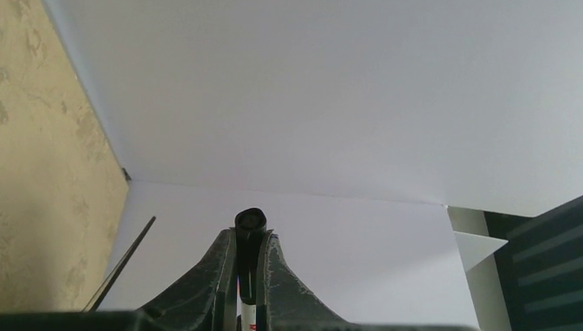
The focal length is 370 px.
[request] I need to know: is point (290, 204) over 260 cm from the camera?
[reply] No
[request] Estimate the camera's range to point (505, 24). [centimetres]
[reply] About 60.1 cm
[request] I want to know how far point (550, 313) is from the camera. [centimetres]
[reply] About 200.9 cm
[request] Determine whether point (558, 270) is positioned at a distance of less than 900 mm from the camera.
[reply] No
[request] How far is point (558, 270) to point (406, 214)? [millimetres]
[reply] About 1457 mm
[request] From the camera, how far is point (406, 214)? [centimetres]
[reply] About 107.9 cm
